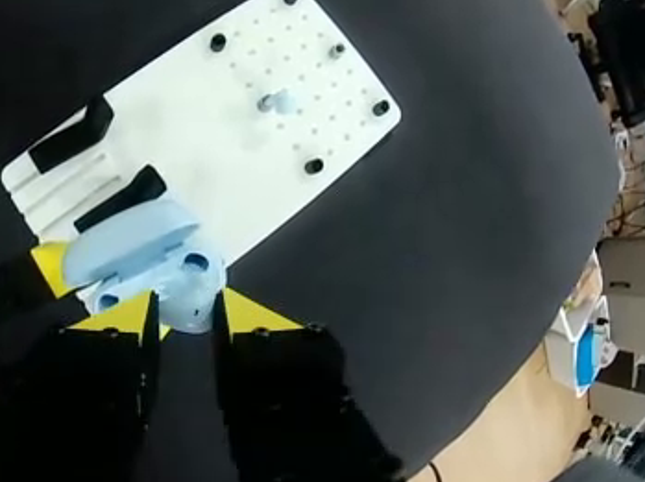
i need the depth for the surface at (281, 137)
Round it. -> Around 29 centimeters.
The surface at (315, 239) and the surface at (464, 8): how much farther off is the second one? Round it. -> It's 6 centimeters deeper.
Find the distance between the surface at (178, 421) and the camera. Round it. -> 28 centimeters or so.
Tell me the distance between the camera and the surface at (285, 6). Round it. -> 28 centimeters or so.
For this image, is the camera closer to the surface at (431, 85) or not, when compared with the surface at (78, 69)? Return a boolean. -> false
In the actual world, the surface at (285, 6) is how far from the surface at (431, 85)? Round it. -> About 16 centimeters apart.
